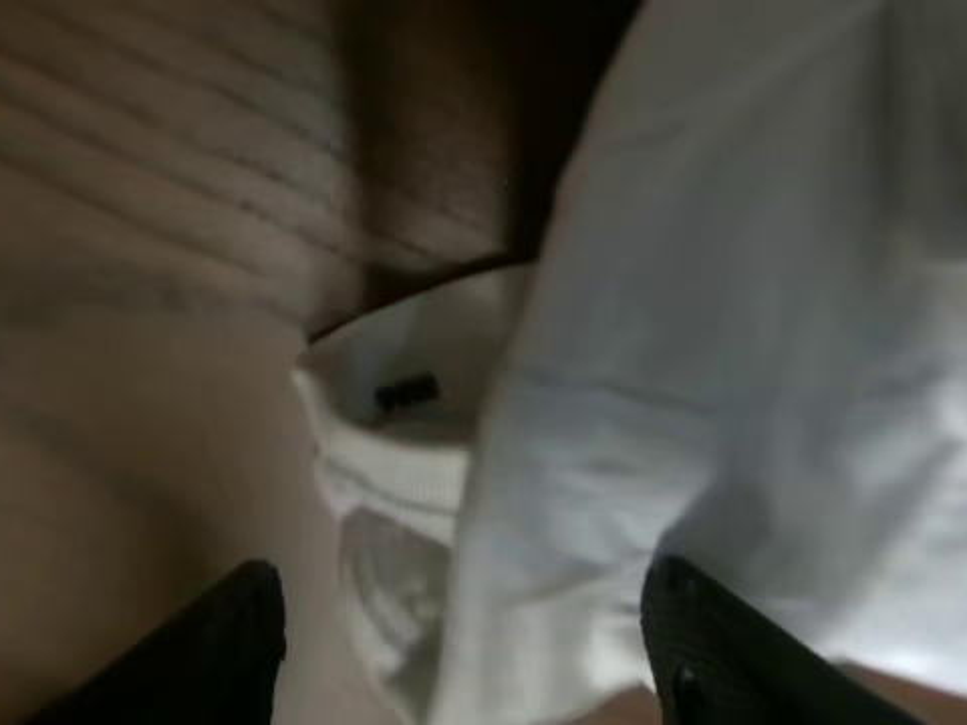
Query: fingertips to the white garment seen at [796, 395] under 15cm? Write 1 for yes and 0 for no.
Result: 1
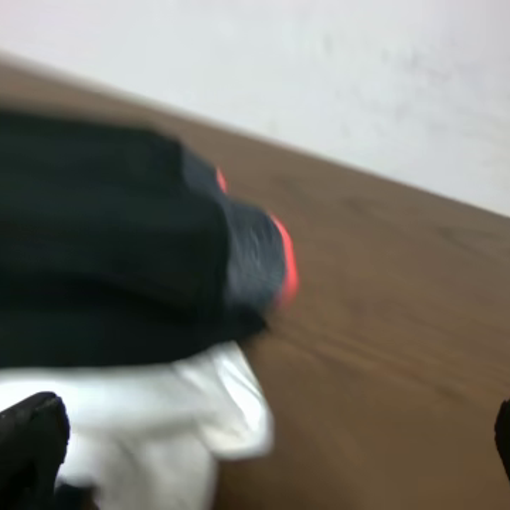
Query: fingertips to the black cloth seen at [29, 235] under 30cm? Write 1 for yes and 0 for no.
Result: 1
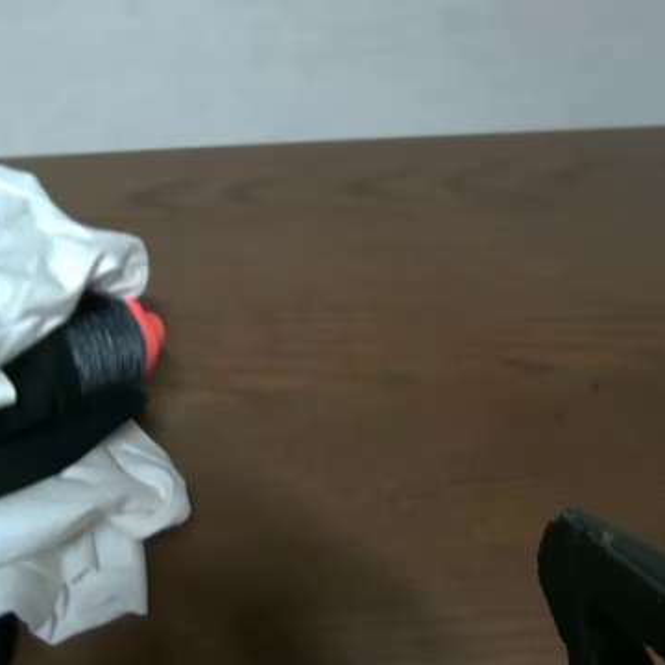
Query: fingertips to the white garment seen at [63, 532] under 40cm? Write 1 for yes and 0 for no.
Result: 1
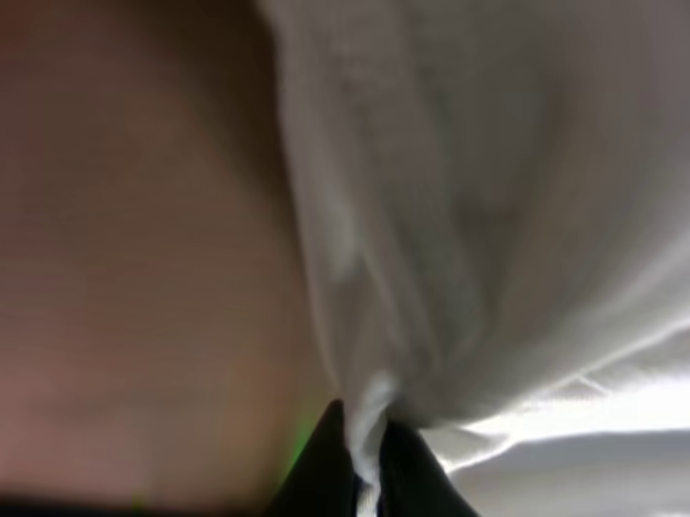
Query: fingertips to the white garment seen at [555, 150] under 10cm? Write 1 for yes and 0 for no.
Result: 1
